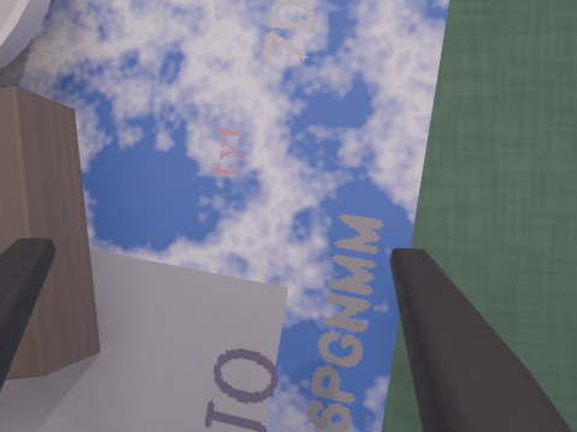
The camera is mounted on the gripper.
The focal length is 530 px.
**Question:** Estimate depth: point (x=276, y=39).
**Answer:** 15.7 centimetres

**Question:** Point (x=32, y=360) — depth?
**Answer:** 13.5 centimetres

**Question:** From where this photo was taken, how far away is point (x=295, y=172)?
**Answer:** 15.5 centimetres

**Question:** In this picture, how far from the camera is point (x=79, y=61)?
**Answer:** 16.8 centimetres

**Question:** Checking: how far is point (x=324, y=273) from my camera right now?
**Answer:** 15.3 centimetres

**Question:** What's the distance from my viewpoint to point (x=363, y=155)?
**Answer:** 15.2 centimetres

